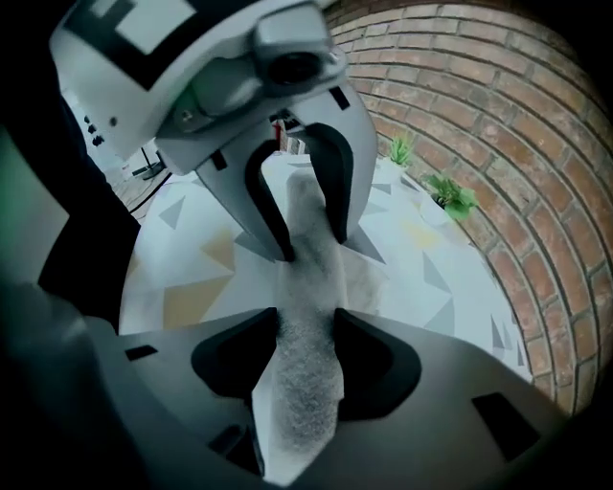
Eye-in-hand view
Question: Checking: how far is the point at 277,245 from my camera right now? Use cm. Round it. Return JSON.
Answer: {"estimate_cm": 10}

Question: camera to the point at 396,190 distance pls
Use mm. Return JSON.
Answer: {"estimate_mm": 287}

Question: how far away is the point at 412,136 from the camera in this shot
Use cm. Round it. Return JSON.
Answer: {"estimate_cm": 29}

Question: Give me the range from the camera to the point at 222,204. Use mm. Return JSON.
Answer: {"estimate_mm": 79}

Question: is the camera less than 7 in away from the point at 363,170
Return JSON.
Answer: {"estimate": true}

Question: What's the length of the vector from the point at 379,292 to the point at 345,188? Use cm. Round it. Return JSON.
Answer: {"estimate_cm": 12}

